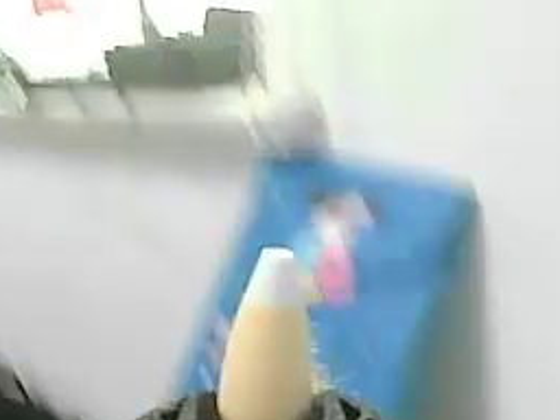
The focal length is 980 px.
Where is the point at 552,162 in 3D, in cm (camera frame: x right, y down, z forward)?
(16.2, -2.8, 57.9)

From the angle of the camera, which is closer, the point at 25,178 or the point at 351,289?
the point at 351,289

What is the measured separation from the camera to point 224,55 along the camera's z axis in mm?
885

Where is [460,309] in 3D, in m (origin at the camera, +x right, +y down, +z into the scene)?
(0.119, 0.066, 0.645)

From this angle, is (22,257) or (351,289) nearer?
(351,289)

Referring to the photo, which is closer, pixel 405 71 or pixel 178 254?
pixel 405 71

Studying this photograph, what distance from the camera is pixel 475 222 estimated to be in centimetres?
62.7

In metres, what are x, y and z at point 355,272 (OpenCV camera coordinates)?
(0.051, 0.042, 0.657)

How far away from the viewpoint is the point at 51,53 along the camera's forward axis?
1234 mm

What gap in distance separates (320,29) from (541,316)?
26.6 centimetres

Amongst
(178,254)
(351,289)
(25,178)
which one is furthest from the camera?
(25,178)

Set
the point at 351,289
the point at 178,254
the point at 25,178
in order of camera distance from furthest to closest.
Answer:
the point at 25,178
the point at 178,254
the point at 351,289

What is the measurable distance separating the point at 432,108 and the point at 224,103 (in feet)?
0.81

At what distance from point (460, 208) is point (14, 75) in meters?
0.76

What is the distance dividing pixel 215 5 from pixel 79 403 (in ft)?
1.59

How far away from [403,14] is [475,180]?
0.12 meters

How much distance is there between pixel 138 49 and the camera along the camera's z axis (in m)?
0.97

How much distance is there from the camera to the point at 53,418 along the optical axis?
112.2 centimetres

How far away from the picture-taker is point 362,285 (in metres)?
0.65

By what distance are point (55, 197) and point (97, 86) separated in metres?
0.14

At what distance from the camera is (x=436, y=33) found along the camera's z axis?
636mm

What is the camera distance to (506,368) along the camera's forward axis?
0.63 m

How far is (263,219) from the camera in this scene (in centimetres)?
74.8
